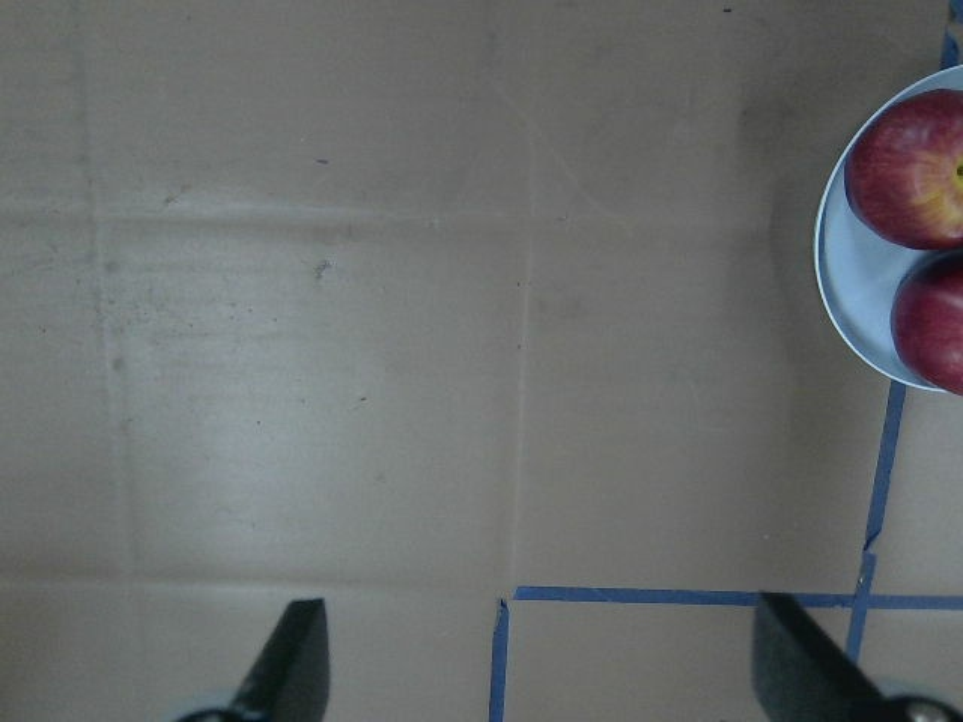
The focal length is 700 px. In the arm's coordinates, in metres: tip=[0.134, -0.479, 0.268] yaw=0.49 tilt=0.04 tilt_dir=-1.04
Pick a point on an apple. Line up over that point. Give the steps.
Apple: at (905, 164)
Where the gripper would land: (504, 387)
Gap right in the image ≈ 0.193 m
Gap up in the image ≈ 0.119 m
Image right, in the arm's axes = (cos(yaw), sin(yaw)) = (cos(0.49), sin(0.49)) = (0.882, 0.471)
Image up, in the arm's axes = (-sin(yaw), cos(yaw)) = (-0.471, 0.882)
Move = gap right * image right + gap up * image up = 0.193 * (0.882, 0.471) + 0.119 * (-0.471, 0.882) = (0.114, 0.196) m
Target = tip + move = (0.134, -0.479) + (0.114, 0.196) = (0.248, -0.283) m
Length of the move = sqrt(0.114^2 + 0.196^2) = 0.227 m
Already lined up (within 0.02 m)? 0.227 >= 0.02, so no
